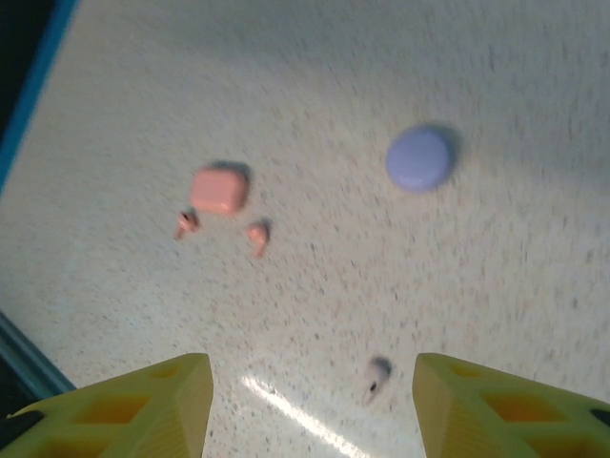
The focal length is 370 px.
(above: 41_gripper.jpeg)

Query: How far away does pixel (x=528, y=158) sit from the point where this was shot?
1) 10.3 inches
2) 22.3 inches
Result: 1
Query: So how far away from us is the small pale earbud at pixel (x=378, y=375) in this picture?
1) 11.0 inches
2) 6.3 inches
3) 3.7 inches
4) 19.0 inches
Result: 1
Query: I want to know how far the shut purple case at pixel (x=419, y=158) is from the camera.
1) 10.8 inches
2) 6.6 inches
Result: 1
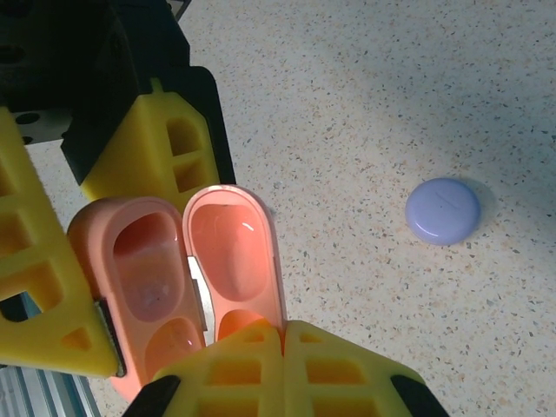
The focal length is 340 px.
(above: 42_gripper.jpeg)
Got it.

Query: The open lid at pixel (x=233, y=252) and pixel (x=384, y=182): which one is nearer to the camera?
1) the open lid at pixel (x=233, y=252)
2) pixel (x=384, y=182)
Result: 1
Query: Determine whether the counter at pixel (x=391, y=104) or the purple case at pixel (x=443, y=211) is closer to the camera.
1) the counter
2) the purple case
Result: 2
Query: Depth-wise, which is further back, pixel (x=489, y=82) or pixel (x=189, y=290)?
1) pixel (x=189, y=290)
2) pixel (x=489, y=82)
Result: 2
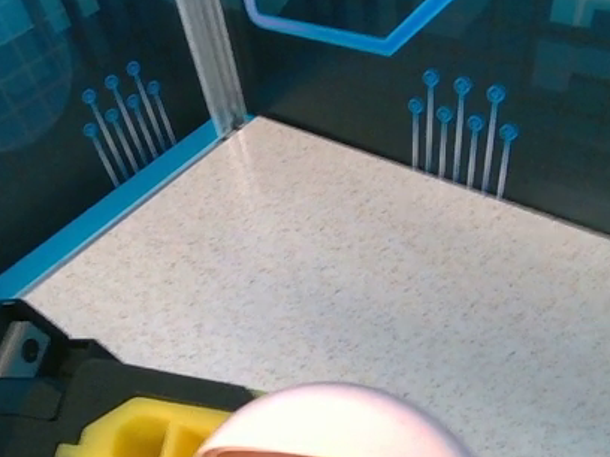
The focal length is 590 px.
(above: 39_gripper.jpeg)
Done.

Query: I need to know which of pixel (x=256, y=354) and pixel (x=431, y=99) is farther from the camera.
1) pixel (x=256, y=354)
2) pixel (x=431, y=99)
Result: 2
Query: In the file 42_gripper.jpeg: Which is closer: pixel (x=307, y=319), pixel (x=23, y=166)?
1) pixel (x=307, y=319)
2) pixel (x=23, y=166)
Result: 2
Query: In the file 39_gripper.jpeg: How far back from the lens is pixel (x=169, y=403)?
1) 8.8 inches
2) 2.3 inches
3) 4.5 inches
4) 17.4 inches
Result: 3
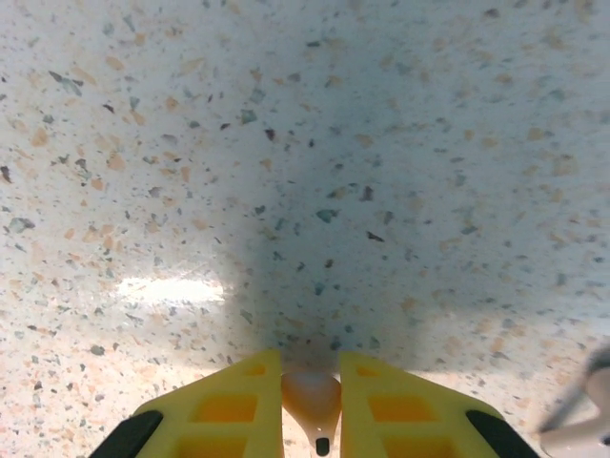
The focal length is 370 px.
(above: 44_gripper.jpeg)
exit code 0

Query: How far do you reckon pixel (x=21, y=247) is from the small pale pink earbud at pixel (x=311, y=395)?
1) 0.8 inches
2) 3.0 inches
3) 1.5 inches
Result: 2
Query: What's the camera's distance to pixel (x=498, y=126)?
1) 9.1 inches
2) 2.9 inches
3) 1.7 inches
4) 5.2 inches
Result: 2
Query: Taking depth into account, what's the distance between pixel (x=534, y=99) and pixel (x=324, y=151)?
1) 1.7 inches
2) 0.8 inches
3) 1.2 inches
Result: 1
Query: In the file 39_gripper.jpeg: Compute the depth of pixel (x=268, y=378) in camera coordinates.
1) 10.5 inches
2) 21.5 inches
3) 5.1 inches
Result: 2
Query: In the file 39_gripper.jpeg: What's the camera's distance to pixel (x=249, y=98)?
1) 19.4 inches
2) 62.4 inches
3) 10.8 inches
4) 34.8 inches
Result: 4
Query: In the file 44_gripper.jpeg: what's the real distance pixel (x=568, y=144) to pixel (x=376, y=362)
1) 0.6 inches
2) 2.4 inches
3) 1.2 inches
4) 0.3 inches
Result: 2
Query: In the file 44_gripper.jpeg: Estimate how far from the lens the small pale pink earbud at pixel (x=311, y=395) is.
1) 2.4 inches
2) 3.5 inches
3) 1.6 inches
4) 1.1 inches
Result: 2
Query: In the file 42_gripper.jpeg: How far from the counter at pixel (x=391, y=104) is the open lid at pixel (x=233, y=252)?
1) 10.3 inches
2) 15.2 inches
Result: 1
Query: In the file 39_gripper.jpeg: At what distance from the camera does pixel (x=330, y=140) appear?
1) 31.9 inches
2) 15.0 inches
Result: 1
